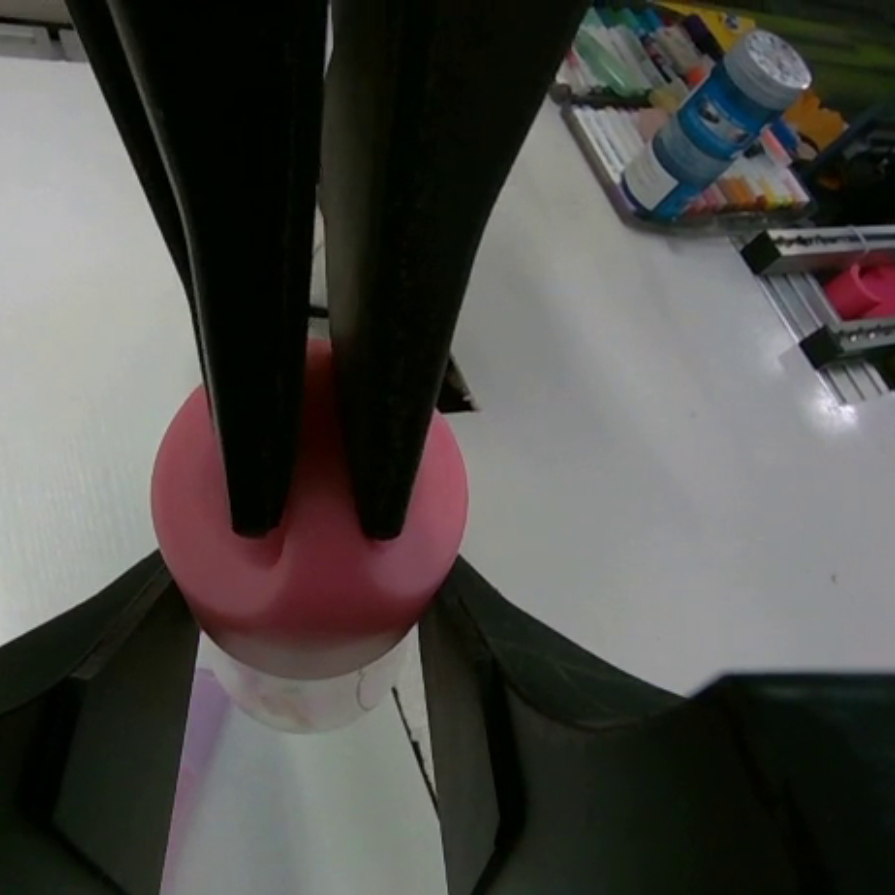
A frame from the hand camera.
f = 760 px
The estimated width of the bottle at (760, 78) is 6.2 cm.
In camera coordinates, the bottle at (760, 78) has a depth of 56.3 cm.
